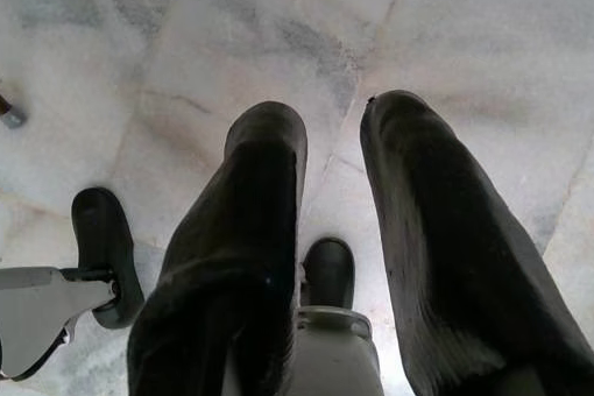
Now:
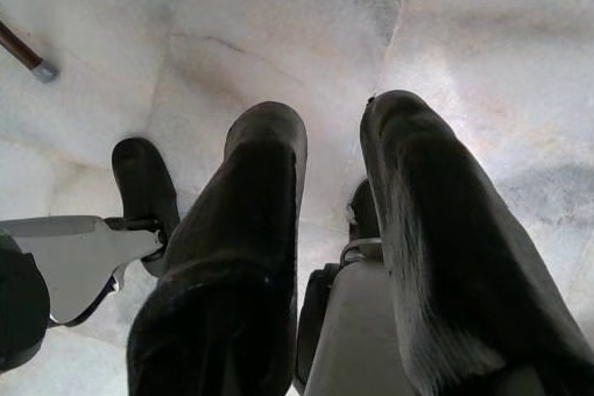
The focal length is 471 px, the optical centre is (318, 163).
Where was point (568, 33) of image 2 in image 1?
[505, 117]
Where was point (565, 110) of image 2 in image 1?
[501, 185]
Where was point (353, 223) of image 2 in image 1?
[304, 281]
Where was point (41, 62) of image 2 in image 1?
[10, 108]
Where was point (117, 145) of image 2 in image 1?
[78, 193]
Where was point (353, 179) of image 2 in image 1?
[306, 240]
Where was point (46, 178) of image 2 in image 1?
[1, 222]
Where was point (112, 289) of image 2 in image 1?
[62, 341]
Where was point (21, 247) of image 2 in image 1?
out of view
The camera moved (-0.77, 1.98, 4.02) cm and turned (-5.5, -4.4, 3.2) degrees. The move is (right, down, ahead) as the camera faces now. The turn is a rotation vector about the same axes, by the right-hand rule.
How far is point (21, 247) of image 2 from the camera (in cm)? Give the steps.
In image 1: out of view, so can't triangulate
Depth by eye ≈ 35.4 cm
